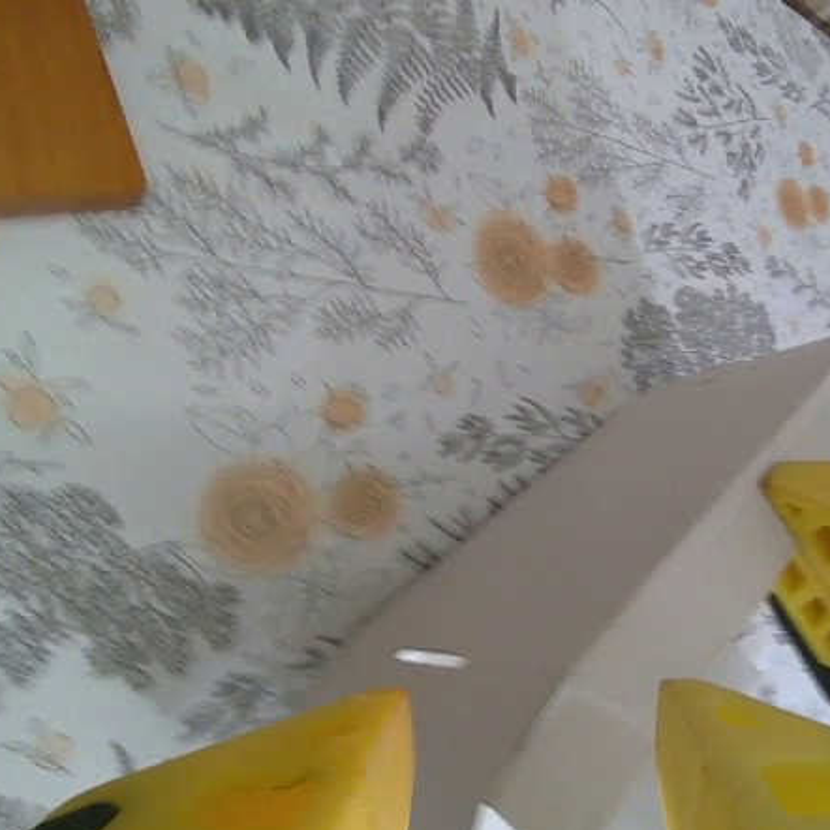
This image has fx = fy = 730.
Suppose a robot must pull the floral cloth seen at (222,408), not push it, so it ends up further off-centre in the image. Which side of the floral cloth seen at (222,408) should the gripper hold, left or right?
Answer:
Left
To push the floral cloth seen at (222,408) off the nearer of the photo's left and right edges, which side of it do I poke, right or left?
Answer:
Right
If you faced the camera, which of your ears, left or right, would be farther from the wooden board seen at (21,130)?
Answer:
Left
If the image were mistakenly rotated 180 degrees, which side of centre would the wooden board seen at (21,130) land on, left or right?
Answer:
Right
